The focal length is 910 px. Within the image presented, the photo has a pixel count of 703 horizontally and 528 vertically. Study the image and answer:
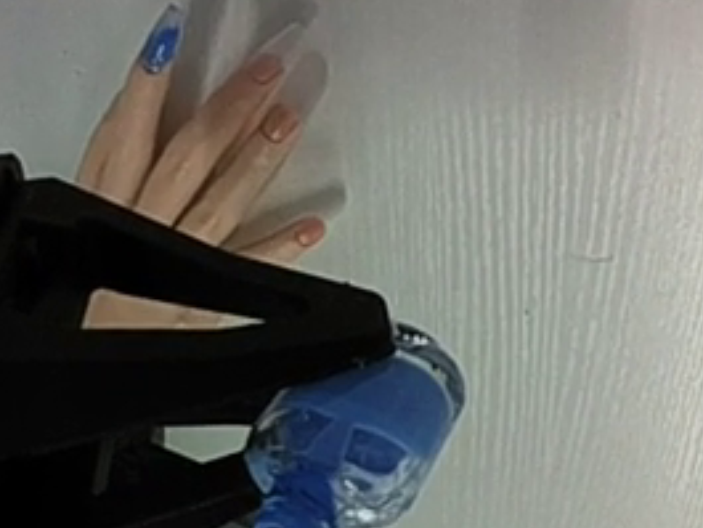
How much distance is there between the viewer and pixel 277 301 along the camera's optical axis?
175 millimetres

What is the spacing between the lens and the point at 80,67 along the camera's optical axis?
358 millimetres

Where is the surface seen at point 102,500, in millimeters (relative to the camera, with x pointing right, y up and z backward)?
(-47, -45, -164)

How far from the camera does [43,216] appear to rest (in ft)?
0.56

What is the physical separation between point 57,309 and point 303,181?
6.23 inches

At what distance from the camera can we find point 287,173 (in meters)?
0.32

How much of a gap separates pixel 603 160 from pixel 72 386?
17.7cm

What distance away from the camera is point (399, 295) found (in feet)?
1.05

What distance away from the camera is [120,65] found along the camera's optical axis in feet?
1.14

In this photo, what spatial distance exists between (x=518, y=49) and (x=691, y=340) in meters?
0.10

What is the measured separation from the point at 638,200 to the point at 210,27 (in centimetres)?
15.9

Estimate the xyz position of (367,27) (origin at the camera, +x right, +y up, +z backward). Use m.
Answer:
(0.006, 0.076, -0.286)

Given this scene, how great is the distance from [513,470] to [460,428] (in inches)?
0.99

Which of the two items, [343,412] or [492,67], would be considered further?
[492,67]

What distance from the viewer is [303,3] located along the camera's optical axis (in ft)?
0.97

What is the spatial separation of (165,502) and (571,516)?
198 mm

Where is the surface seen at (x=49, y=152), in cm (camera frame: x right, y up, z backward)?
(-13.4, 5.1, -38.9)

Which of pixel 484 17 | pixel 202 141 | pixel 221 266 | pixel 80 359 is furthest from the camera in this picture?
pixel 202 141

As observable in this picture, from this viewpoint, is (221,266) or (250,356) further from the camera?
(221,266)

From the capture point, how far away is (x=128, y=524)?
16.2 cm

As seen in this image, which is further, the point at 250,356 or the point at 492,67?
the point at 492,67

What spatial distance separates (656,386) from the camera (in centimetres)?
28.1

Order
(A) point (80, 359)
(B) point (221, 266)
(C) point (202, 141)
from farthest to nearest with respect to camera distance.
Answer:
(C) point (202, 141), (B) point (221, 266), (A) point (80, 359)
